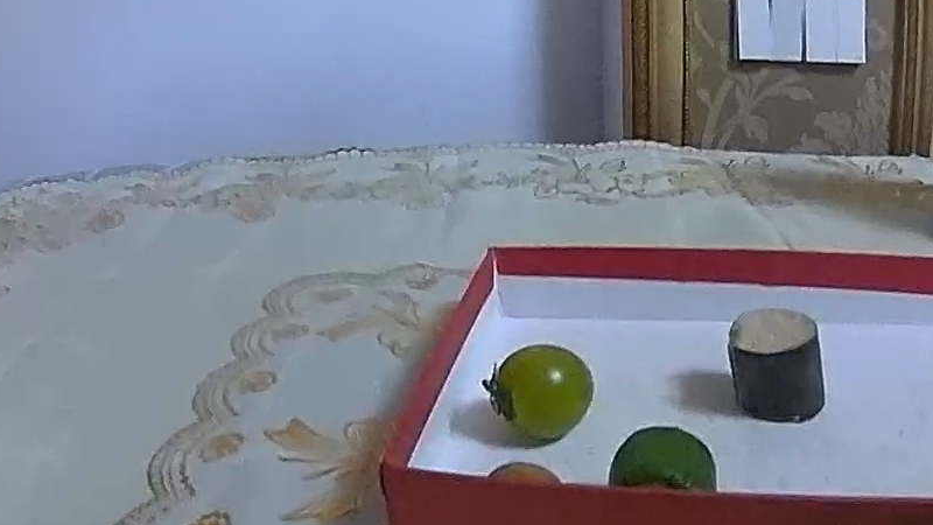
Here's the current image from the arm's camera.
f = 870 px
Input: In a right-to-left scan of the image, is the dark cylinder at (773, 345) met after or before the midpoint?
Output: Before.
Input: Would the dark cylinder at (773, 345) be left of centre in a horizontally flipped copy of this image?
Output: Yes.
